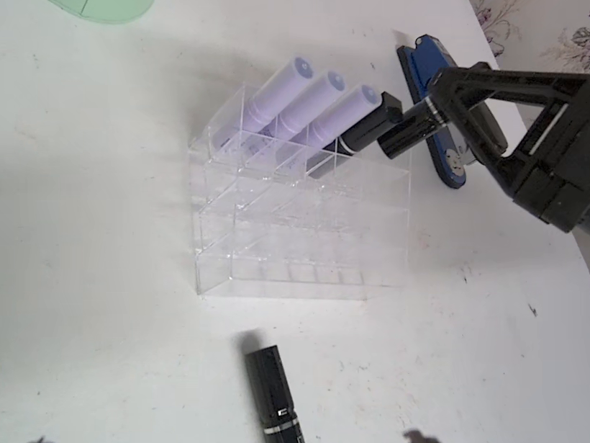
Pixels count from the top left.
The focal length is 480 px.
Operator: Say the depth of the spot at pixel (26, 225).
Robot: 236mm.
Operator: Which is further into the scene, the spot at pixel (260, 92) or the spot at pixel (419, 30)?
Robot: The spot at pixel (419, 30), I'd say.
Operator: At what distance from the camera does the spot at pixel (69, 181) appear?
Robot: The spot at pixel (69, 181) sits about 258mm away.
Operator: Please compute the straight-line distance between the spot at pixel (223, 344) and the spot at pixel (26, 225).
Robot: Best guess: 128mm.
